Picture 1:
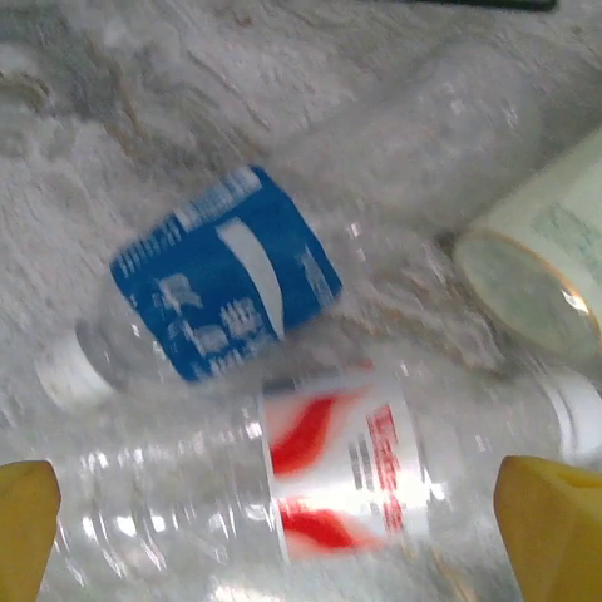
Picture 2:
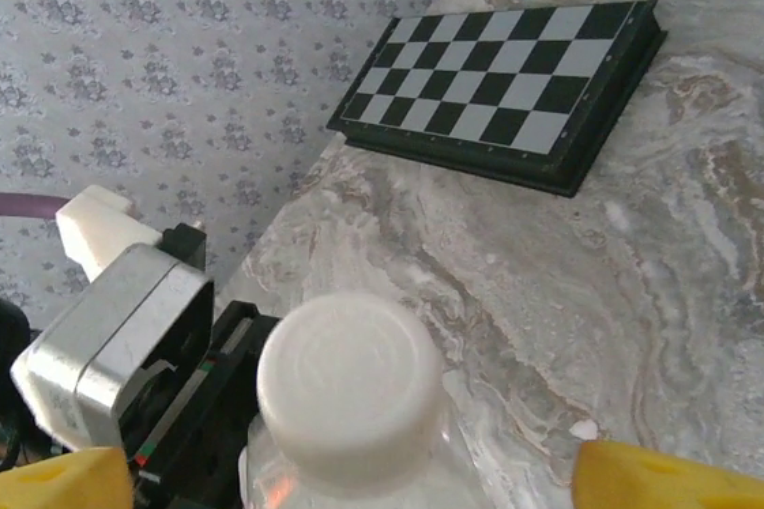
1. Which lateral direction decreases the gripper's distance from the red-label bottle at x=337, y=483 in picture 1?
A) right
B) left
A) right
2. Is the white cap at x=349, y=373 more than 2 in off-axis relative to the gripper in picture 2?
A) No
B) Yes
A) No
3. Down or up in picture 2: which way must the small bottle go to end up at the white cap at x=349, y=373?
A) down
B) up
B) up
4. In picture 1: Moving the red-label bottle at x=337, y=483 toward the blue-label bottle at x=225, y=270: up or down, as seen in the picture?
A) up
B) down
A) up
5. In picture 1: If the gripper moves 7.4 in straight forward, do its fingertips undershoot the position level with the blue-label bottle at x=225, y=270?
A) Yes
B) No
B) No
